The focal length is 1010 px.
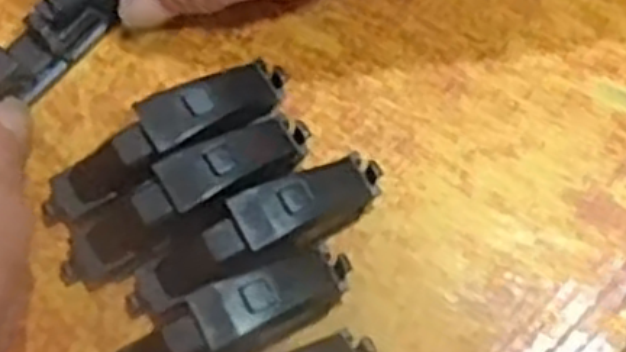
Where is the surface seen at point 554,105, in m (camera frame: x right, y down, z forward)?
(0.078, -0.023, 0.323)

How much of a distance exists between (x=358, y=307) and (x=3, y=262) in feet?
0.34

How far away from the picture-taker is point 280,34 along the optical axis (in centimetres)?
33.4

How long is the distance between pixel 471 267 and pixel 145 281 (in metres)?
0.10

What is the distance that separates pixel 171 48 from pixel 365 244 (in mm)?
92

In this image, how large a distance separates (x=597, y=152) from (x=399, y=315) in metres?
0.08

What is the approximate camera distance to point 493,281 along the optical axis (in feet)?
0.99

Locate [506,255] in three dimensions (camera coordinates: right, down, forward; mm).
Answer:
(59, 24, 306)

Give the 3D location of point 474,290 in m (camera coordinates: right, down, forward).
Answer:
(0.049, 0.034, 0.303)

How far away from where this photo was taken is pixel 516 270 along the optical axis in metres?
0.30

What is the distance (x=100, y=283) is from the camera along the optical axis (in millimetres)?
308

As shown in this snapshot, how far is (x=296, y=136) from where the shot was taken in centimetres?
31.4

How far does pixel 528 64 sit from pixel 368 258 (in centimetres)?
8.4

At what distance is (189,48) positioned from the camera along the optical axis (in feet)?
1.10

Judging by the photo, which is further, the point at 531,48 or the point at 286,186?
the point at 531,48

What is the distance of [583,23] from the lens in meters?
0.33

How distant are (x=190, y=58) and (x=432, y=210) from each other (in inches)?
3.69

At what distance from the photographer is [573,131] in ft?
1.05

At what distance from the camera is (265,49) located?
33.2 centimetres
